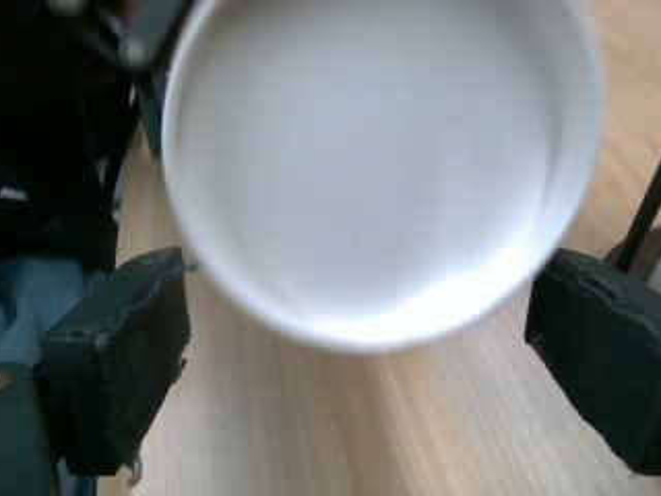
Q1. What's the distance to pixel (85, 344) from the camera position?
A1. 6.1cm

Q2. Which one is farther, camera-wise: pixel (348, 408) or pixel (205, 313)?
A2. pixel (205, 313)

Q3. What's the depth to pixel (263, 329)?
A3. 24.3cm

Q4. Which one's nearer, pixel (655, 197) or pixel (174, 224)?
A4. pixel (655, 197)

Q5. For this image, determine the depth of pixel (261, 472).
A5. 19.8cm

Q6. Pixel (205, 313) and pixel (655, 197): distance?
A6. 22.1cm

